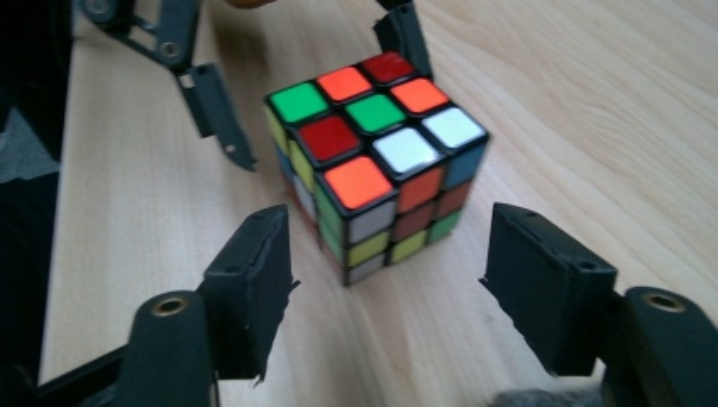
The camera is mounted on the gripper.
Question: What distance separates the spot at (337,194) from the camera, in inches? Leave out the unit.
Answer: 4.2

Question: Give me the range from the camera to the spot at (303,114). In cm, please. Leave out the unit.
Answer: 12.1

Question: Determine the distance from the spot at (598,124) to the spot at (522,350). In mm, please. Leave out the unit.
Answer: 138

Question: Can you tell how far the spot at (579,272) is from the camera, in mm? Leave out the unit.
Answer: 66

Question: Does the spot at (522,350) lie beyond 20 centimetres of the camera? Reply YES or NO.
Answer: NO.

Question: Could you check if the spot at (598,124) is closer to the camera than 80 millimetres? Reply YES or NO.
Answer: NO.

